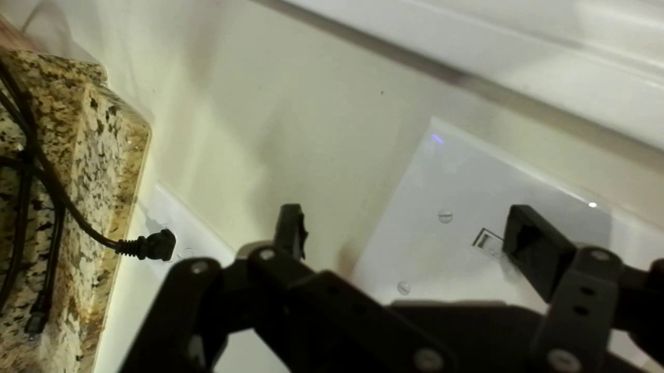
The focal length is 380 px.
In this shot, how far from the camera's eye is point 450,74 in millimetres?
187

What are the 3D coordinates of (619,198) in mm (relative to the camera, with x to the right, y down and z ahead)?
(111, 4, 149)

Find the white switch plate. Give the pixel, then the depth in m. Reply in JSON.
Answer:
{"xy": [404, 218], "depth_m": 0.202}

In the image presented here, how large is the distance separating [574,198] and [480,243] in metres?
0.043

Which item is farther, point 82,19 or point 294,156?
point 82,19

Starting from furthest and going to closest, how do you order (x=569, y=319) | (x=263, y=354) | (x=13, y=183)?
1. (x=13, y=183)
2. (x=263, y=354)
3. (x=569, y=319)

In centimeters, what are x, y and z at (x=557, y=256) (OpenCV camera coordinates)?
(7.4, 2.3, 12.5)

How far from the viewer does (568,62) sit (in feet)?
0.482

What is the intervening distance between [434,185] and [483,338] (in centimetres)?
11.3

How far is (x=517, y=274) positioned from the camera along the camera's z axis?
17.0 cm

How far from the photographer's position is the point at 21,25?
21.46 inches

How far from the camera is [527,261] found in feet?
0.468

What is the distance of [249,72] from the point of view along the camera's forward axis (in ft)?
0.883

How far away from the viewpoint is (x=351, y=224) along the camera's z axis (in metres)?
0.224

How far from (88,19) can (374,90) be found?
380 millimetres

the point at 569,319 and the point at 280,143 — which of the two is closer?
the point at 569,319

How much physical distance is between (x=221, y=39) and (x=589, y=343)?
0.288 metres

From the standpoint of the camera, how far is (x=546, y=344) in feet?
0.238
